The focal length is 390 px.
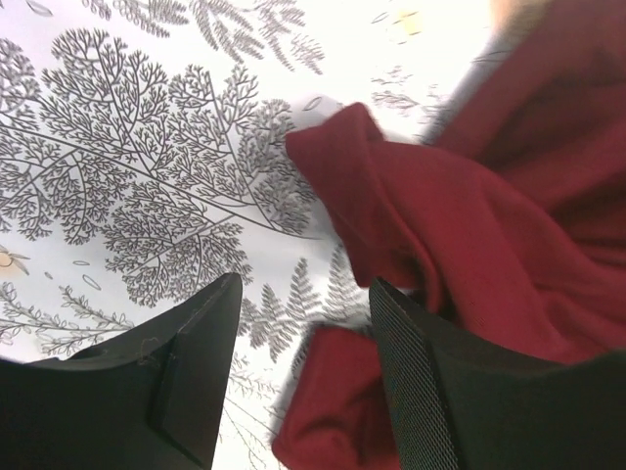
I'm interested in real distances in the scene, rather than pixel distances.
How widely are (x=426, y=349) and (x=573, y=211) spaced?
143 millimetres

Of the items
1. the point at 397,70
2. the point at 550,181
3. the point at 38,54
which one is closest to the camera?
the point at 38,54

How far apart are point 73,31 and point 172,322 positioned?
0.10 metres

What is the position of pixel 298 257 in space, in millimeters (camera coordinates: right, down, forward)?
(-3, 8, 173)

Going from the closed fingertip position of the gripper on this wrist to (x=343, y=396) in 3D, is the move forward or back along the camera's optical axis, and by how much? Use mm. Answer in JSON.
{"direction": "forward", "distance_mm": 50}

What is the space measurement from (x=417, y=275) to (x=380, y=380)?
0.218 ft

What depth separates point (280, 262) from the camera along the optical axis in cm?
17.3

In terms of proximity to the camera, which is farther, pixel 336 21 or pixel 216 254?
pixel 216 254

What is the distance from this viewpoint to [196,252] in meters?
0.16

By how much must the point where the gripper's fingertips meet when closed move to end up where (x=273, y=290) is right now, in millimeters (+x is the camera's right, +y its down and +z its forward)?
(-13, 6, 29)

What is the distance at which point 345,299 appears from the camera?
0.19 meters

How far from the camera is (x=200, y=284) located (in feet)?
0.56

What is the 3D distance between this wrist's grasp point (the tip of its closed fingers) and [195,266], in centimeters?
5.0

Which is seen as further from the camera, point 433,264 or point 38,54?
point 433,264

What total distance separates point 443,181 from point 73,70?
0.452 feet

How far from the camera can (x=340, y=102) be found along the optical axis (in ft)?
0.48

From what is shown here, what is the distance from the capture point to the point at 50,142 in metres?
0.14

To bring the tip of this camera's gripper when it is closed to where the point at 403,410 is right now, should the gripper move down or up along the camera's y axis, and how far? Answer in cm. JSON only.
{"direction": "down", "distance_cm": 2.6}

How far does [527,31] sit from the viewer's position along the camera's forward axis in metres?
0.15

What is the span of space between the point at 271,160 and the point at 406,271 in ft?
0.24

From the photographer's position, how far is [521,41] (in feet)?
0.49

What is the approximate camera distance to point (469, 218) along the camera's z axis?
15.5 cm

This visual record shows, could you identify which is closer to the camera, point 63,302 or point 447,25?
point 447,25

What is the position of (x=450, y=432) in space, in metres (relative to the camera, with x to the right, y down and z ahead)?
(0.026, 0.034, 0.067)

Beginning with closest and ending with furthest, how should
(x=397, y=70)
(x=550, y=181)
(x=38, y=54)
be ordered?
1. (x=38, y=54)
2. (x=397, y=70)
3. (x=550, y=181)

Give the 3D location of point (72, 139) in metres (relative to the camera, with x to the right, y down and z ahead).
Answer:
(-0.083, -0.035, 0.136)

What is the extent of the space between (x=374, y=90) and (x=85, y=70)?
4.02 inches
